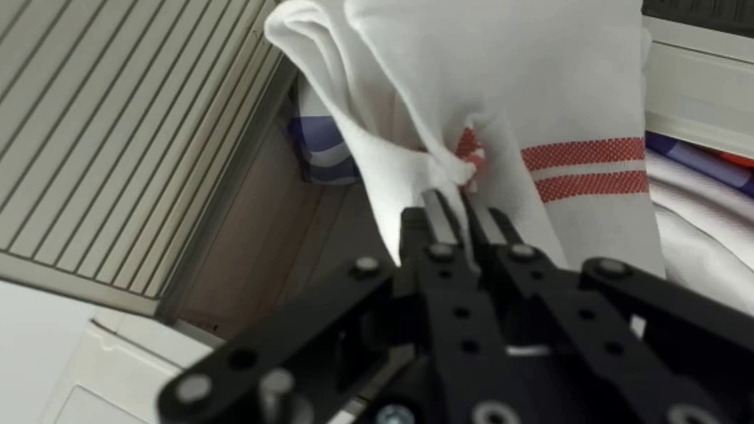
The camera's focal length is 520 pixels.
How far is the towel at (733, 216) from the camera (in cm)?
31.2
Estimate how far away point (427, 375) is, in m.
0.091
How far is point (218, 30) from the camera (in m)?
0.278
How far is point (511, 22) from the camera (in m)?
0.191
